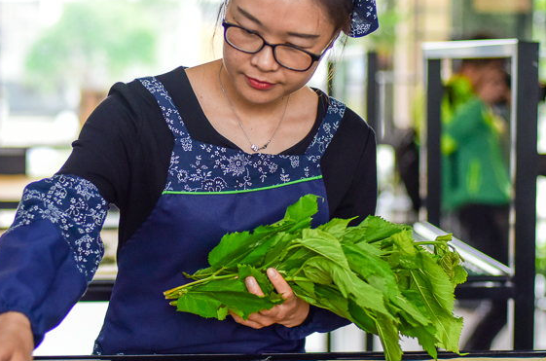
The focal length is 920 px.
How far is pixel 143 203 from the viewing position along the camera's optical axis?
155 cm

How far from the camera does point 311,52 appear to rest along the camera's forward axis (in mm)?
1478

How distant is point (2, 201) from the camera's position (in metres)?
3.46

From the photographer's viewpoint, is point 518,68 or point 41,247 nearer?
point 41,247

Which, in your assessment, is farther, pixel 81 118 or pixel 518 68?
pixel 81 118

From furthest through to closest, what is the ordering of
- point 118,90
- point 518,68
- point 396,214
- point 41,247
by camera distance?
point 396,214 → point 518,68 → point 118,90 → point 41,247

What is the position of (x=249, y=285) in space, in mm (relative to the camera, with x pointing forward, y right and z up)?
(1318, -34, -151)

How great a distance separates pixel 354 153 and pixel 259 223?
25cm

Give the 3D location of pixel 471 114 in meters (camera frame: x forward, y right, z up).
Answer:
(4.21, 0.90, 0.30)

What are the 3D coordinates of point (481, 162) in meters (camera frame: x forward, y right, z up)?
(4.29, 0.96, 0.08)

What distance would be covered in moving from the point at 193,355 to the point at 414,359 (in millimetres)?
354

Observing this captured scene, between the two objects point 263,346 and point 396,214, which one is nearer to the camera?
point 263,346

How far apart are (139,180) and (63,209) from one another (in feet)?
0.82

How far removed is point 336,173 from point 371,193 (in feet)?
0.31

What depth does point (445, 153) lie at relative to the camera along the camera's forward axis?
14.3 feet

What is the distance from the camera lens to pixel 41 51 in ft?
18.8

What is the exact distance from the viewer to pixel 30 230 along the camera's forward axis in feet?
4.09

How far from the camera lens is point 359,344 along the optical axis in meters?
4.49

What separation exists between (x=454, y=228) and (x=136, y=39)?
7.69 feet

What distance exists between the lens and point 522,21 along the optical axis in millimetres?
5885

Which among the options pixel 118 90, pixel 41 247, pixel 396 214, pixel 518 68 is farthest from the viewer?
pixel 396 214

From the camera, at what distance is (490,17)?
5.90 m

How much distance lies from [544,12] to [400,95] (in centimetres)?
102
